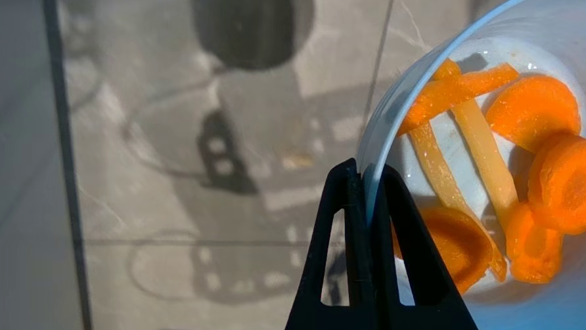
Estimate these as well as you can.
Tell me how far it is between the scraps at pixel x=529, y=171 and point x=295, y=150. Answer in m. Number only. 0.46
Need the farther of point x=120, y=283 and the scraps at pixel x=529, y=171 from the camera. point x=120, y=283
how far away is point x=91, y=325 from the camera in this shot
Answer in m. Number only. 0.67
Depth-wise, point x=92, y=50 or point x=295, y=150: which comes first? point x=92, y=50
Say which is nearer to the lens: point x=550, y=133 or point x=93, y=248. point x=550, y=133
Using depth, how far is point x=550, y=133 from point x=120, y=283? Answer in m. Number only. 0.64
